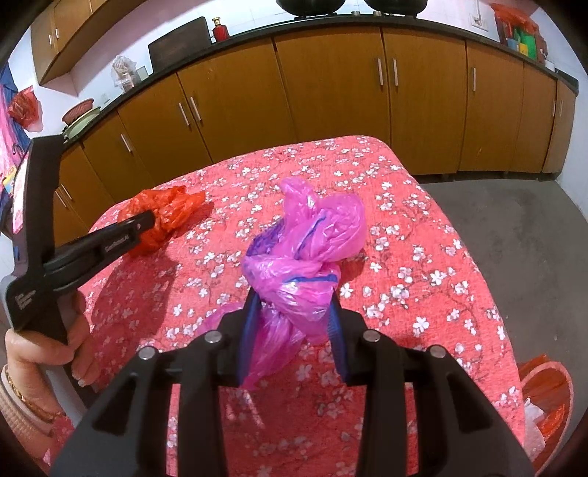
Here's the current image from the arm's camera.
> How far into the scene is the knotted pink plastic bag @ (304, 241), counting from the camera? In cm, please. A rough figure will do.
11 cm
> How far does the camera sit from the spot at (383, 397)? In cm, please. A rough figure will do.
5 cm
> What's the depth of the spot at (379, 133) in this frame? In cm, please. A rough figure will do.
78 cm
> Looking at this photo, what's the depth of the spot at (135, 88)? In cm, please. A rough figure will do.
61 cm
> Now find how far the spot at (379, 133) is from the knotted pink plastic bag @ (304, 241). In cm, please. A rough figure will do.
86 cm
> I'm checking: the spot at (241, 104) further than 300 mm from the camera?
yes
